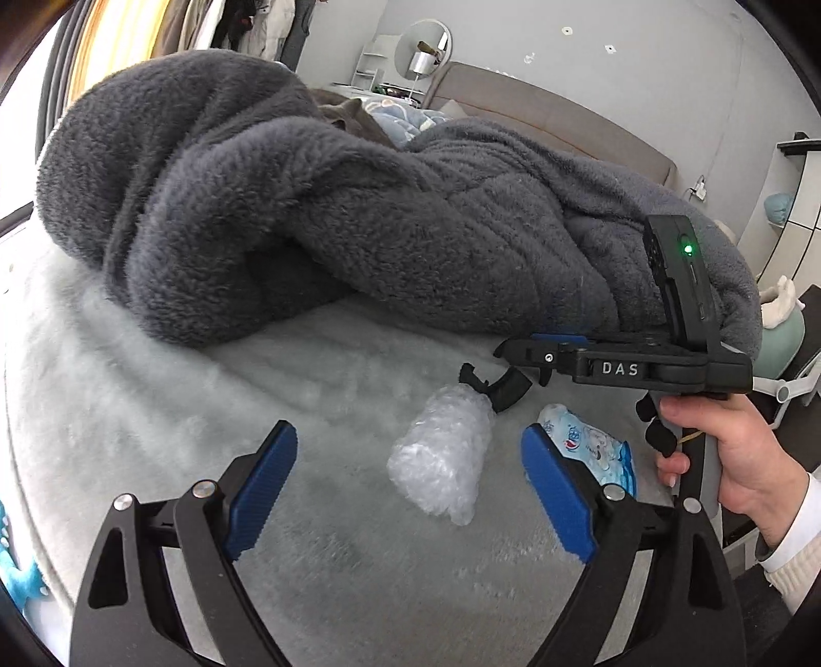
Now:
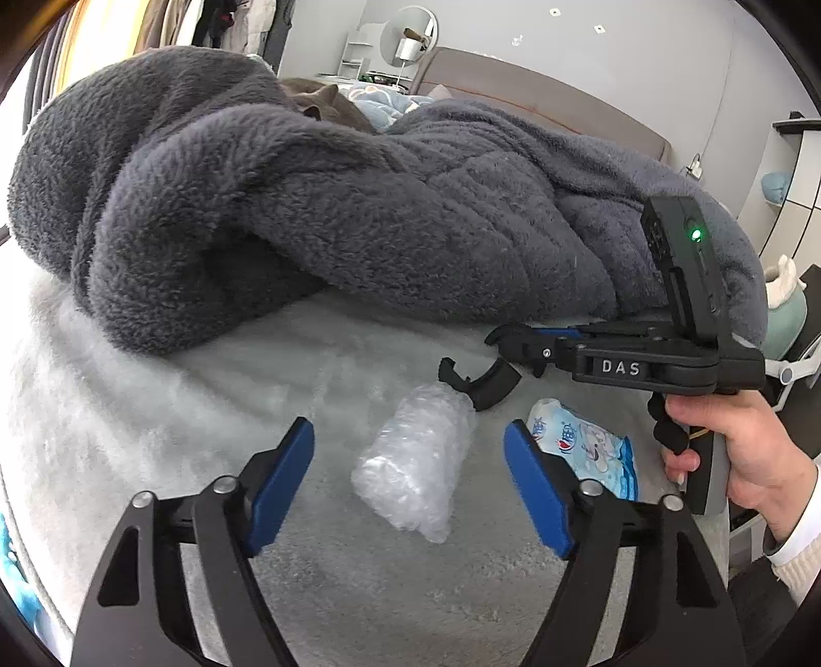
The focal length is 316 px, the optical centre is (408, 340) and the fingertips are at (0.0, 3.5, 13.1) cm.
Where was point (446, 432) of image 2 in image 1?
[472, 425]
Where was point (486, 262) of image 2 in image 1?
[502, 278]
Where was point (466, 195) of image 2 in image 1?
[483, 215]
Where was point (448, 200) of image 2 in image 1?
[468, 218]
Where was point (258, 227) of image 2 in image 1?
[303, 233]
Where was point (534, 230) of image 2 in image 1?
[545, 249]
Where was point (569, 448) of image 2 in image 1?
[575, 447]
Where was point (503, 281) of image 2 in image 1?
[516, 296]
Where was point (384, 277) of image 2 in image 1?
[414, 287]
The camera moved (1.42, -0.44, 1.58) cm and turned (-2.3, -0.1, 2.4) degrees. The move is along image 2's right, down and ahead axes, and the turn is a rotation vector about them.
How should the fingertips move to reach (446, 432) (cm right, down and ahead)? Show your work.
Match in image 1: (472, 425)
Lens distortion: small
Corrected for the turn = (472, 425) rotated by (2.3, 0.1, -2.4) degrees = (475, 409)
Parallax in x = 475 - 446 = 29 px
Pixels from centre = 475 - 408 = 67 px
Depth = (focal length * move right - pixels from centre * move ahead) / parallax = (316 * 1.42 - 67 * 1.58) / 29 = (448.72 - 105.86) / 29 = 342.86 / 29 = 11.8 cm
Right of the camera ~ 1.5 cm
Down from the camera ~ 3.6 cm
From the fingertips = (right, down, depth) - fingertips = (1.5, 3.6, 11.8) - (0.0, 3.5, 13.1) = (1.5, 0.1, -1.3) cm
Between the fingers? yes
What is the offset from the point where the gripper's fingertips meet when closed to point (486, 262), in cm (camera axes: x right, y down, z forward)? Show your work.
Match in image 1: (502, 278)
Lens distortion: too large to triangulate
Depth ~ 19.8 cm
Right of the camera ~ 5.1 cm
Down from the camera ~ -5.1 cm
From the fingertips = (right, down, depth) - fingertips = (5.1, -5.1, 19.8) - (0.0, 3.5, 13.1) = (5.1, -8.6, 6.7) cm
Between the fingers? no
